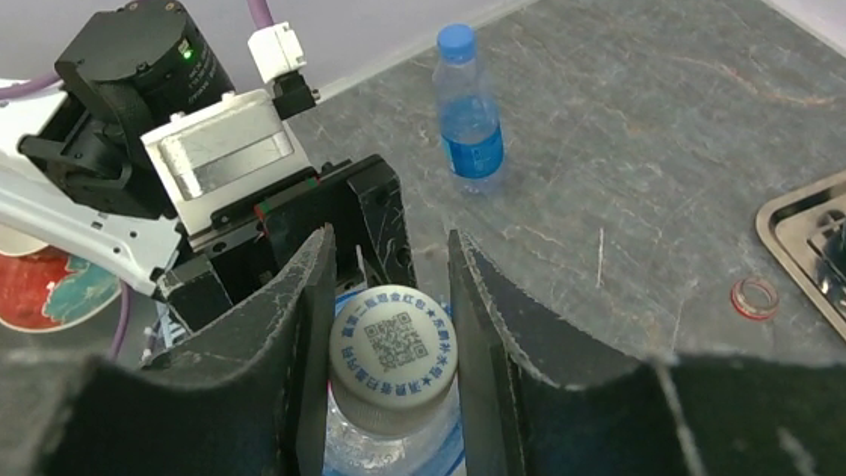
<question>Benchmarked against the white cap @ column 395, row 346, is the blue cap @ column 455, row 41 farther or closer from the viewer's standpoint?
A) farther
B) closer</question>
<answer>A</answer>
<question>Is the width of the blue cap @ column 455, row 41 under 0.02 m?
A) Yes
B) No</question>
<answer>B</answer>
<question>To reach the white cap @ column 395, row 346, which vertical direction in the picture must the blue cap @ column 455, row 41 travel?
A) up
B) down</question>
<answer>B</answer>
